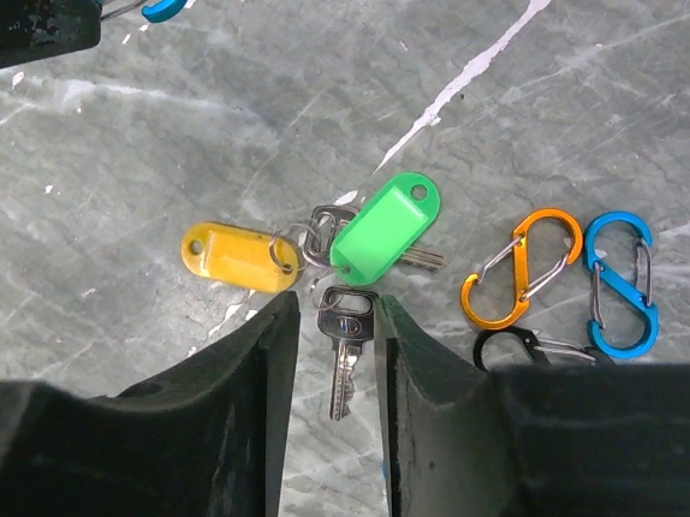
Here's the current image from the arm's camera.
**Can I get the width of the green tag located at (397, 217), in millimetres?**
About 22 millimetres

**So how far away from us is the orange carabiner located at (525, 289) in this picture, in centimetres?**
About 16.6 centimetres

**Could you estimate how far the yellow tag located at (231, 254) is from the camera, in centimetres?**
About 18.5 centimetres

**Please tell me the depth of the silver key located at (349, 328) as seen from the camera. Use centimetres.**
About 18.2 centimetres

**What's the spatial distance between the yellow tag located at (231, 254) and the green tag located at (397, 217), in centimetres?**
About 6.6 centimetres

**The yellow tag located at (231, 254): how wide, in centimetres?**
About 2.2 centimetres

